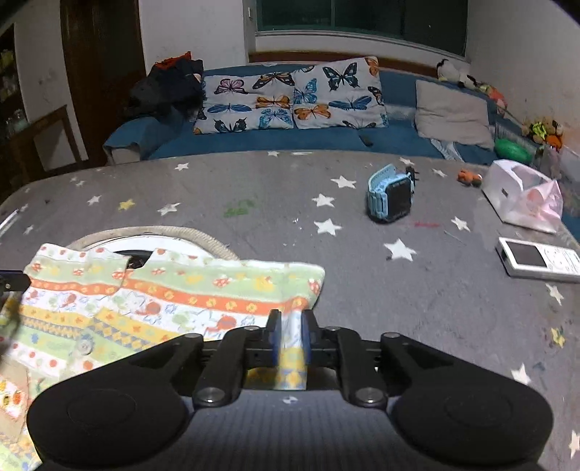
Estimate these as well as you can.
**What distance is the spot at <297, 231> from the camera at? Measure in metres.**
0.243 m

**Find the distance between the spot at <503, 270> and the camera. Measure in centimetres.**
19.9 cm

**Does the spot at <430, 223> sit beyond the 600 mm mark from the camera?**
nope

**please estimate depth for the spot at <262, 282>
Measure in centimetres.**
19.4 cm

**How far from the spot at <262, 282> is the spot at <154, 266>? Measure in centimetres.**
10.1 cm

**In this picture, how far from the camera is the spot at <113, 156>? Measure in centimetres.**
107.2 cm

